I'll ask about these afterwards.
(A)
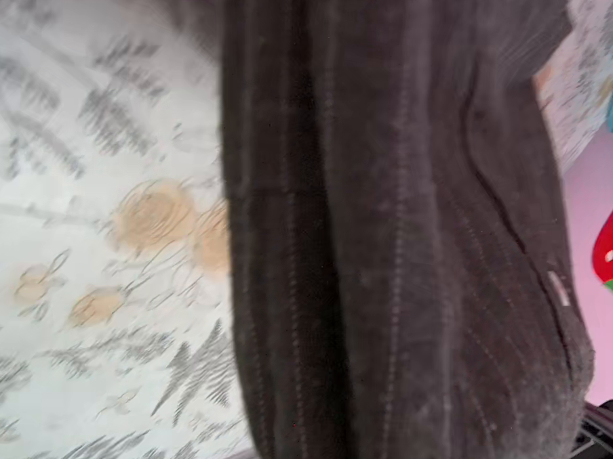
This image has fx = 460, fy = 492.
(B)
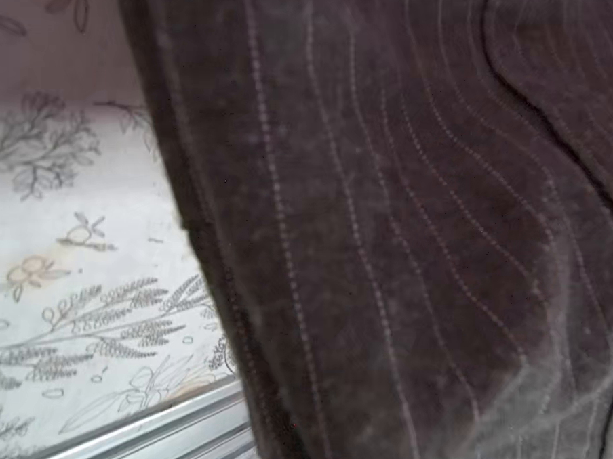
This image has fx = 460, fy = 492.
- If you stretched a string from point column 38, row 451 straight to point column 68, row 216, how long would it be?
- about 3.5 inches
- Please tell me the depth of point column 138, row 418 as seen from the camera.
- about 7.8 inches
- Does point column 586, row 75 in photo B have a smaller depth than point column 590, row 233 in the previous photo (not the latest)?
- yes
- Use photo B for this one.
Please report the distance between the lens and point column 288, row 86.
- about 3.1 inches
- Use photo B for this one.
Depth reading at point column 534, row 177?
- about 3.9 inches
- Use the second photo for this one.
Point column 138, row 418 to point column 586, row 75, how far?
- about 8.5 inches
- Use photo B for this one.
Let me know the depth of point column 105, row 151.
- about 5.0 inches
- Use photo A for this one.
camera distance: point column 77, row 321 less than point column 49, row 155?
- no
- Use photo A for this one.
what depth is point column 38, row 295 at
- about 6.3 inches
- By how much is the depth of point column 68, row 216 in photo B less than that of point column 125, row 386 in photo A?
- 3.5 inches
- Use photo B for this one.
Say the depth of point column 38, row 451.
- about 6.7 inches
